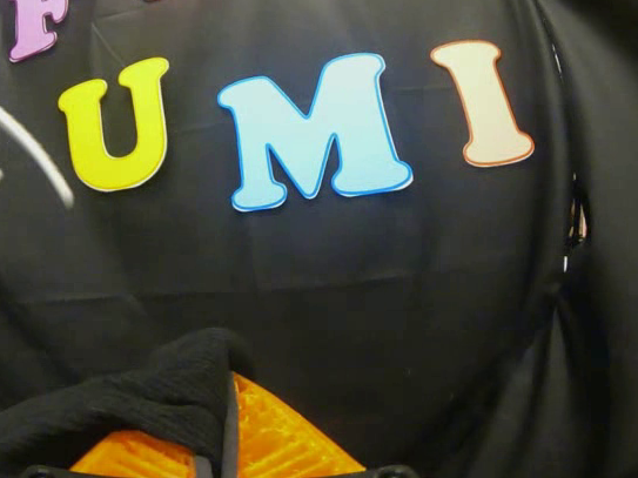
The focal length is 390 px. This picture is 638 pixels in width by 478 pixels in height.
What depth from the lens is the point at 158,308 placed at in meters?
0.718

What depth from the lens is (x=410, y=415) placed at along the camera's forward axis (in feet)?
2.502

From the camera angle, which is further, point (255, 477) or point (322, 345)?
point (322, 345)

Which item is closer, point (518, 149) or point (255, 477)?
point (255, 477)

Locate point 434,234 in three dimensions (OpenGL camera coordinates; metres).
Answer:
(0.222, 0.008, -0.700)

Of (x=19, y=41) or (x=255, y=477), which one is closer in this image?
(x=255, y=477)

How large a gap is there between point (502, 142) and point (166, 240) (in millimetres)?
717

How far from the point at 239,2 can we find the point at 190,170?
472 millimetres

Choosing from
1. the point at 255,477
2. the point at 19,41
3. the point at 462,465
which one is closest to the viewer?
the point at 255,477

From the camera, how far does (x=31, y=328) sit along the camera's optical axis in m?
0.693

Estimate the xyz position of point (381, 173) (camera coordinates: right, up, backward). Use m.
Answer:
(0.121, 0.137, -0.699)

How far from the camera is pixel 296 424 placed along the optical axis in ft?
0.337

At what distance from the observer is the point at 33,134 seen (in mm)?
699

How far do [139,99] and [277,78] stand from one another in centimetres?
31.3

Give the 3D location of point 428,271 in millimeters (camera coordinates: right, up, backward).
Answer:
(213, -72, -707)

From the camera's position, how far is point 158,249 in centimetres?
71.6

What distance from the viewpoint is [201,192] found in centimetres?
71.3

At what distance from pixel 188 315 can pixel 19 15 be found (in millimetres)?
1094

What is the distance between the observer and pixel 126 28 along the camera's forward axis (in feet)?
2.300

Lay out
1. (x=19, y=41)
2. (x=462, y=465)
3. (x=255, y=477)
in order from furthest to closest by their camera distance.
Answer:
(x=462, y=465) > (x=19, y=41) > (x=255, y=477)

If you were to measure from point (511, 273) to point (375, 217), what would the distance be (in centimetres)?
32.3

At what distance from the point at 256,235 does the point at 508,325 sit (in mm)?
598

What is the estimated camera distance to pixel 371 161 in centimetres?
69.9
